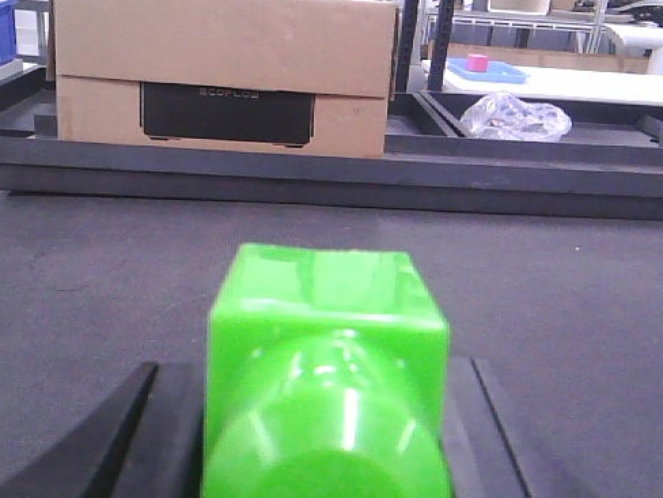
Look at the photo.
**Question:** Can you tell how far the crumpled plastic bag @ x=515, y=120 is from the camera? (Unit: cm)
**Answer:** roughly 170.6 centimeters

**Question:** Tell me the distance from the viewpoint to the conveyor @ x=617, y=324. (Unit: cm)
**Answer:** roughly 74.5 centimeters

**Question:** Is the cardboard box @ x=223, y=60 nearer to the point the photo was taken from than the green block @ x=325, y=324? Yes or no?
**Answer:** no

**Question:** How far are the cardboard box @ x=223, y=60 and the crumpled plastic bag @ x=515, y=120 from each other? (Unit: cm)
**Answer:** roughly 102.4 centimeters

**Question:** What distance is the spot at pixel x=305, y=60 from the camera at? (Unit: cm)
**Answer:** roughly 90.2 centimeters

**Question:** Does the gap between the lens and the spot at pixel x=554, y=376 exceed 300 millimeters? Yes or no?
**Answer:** yes

